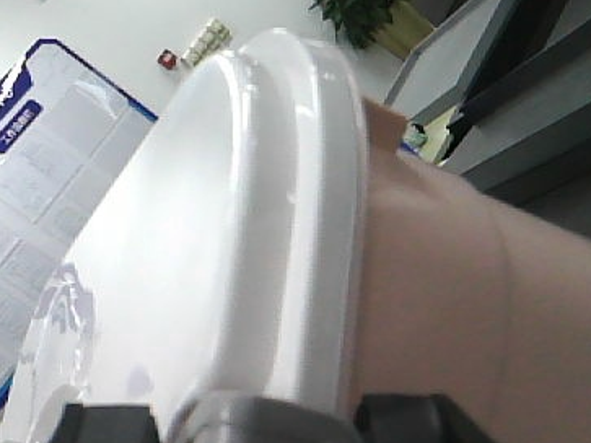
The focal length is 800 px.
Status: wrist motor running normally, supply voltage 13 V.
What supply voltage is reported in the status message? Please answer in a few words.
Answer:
13 V
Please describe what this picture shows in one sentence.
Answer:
The picture shows a tilted close-up of a glossy white lid on a light brown body, with gripper parts at the bottom edge and a plant and a blue-edged board in the background.
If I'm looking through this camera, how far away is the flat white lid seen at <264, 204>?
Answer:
~13.8 centimeters
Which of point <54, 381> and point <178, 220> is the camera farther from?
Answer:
Point <54, 381>
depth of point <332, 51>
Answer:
~17.8 centimeters
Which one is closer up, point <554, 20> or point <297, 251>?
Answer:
Point <297, 251>
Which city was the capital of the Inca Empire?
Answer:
The capital of the Inca Empire was Cusco.
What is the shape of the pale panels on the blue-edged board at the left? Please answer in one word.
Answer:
Rectangular
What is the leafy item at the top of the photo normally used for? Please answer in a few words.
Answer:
Decorating a room
